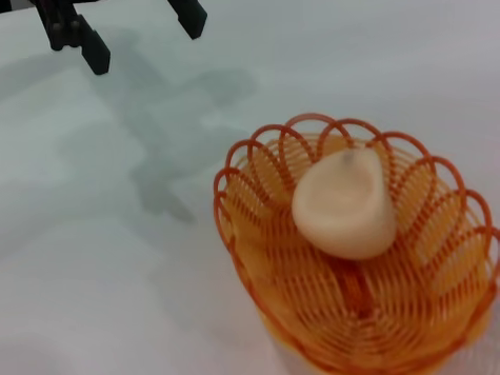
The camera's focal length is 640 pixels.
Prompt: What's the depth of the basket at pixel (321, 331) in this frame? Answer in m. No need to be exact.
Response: It's roughly 0.33 m from the lens.

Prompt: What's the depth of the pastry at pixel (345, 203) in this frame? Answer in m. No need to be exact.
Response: It's roughly 0.35 m from the lens.

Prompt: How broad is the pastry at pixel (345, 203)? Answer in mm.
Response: Around 54 mm across.

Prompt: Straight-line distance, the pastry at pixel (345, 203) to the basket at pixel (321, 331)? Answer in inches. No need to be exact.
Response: About 3 in apart.

